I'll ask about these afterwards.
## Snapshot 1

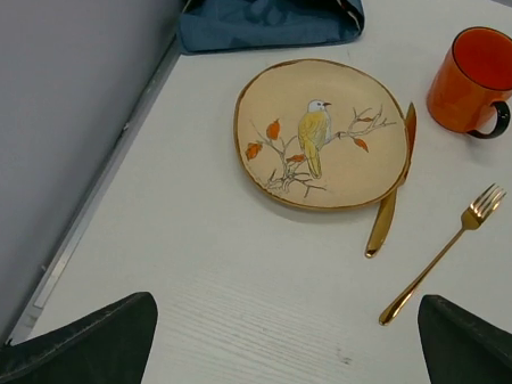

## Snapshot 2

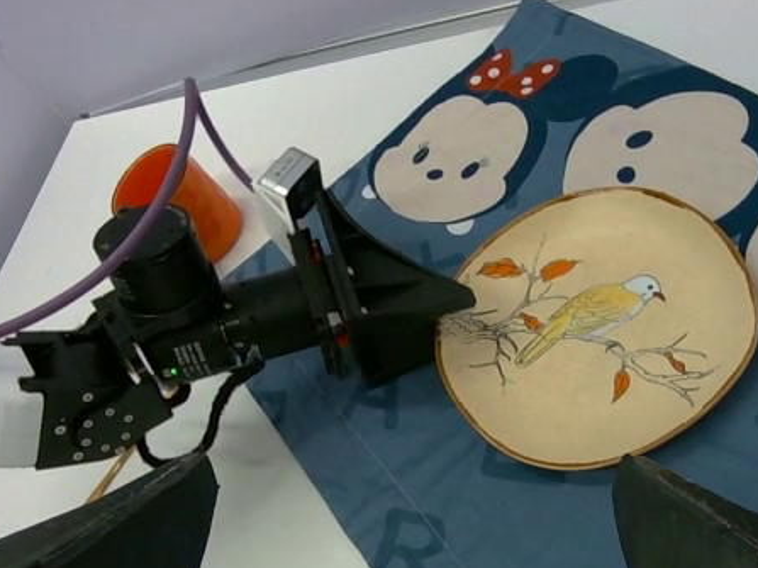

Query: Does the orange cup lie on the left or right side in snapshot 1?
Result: Right.
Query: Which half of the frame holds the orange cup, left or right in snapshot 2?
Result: Left.
